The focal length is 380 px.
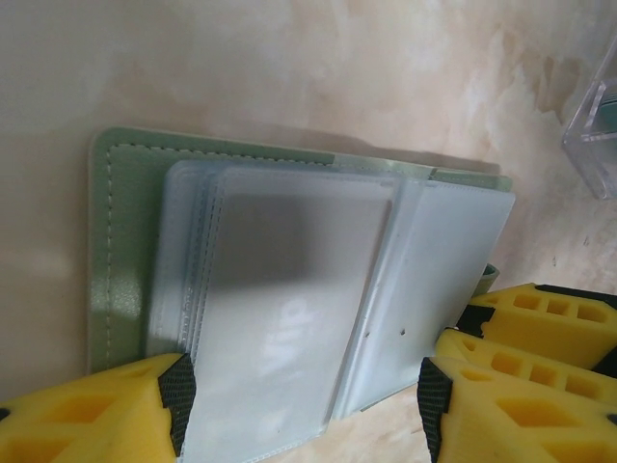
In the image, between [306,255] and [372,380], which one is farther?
[372,380]

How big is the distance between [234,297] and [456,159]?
101 mm

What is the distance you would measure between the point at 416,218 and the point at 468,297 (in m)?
0.07

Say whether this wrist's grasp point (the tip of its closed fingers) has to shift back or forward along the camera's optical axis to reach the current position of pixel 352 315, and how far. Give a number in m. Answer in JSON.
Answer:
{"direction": "forward", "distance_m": 0.030}

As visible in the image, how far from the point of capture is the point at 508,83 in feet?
0.48

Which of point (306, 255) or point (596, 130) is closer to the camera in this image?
point (306, 255)

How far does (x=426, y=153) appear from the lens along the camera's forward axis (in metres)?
0.13

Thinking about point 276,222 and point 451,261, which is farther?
point 451,261

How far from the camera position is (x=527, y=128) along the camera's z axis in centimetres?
16.8

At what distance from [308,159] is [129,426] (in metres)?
0.07

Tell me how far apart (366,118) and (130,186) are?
6.8 cm

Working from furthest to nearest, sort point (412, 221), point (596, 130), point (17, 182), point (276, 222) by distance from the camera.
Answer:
1. point (596, 130)
2. point (412, 221)
3. point (276, 222)
4. point (17, 182)

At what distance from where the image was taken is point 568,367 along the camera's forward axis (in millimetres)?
133

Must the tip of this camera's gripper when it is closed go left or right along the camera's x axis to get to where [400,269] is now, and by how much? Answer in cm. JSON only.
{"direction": "right", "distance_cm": 3.3}

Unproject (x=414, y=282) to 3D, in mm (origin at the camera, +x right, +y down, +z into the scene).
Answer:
(41, 17, 138)

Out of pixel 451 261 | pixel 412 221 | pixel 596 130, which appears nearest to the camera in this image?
pixel 412 221

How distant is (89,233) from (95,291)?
1.3 centimetres

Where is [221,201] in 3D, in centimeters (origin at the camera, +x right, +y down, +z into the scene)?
(-1.7, -0.7, 8.1)

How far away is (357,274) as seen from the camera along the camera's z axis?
117mm

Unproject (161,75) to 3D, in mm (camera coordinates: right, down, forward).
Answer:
(-28, -32, 75)

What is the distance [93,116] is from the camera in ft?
0.23

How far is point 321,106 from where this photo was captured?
0.10 meters

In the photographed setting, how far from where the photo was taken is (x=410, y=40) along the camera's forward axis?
0.360ft

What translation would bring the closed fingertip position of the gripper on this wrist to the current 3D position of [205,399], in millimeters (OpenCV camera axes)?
(-26, 9, 5)

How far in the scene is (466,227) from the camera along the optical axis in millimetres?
144

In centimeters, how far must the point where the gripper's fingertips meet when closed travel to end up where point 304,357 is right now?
2.2

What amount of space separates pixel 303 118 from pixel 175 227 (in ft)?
0.14
